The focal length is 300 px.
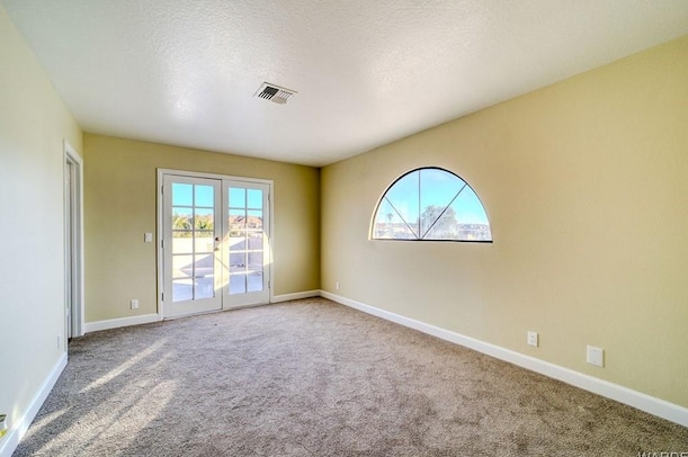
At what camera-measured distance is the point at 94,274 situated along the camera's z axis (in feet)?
12.3

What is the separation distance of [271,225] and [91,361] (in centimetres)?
292

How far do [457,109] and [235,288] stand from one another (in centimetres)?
399

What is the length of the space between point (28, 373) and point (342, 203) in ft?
13.2

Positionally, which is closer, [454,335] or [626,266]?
[626,266]

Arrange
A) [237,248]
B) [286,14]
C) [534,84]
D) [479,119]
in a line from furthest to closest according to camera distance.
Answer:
[237,248] → [479,119] → [534,84] → [286,14]

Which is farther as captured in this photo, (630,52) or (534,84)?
(534,84)

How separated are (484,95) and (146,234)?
4.37 meters

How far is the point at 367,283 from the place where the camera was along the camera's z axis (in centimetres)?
460

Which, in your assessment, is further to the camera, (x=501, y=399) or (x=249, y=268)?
(x=249, y=268)

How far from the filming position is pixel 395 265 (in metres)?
4.12

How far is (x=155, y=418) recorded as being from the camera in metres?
1.99

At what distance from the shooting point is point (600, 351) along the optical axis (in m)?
2.29

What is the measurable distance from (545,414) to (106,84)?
4.20 m

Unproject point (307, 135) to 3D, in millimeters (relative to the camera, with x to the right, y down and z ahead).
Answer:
(-464, -1178, 3859)

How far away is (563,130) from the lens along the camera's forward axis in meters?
2.49

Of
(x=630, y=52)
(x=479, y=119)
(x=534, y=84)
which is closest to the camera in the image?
(x=630, y=52)

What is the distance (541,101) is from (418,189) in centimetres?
157

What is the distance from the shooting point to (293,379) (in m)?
2.51

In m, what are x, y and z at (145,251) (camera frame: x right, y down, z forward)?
(-2.70, 0.32, 4.09)

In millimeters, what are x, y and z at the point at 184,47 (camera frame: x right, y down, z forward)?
(-1075, -1210, 2033)

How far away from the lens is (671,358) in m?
2.00

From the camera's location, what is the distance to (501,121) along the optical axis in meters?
2.91
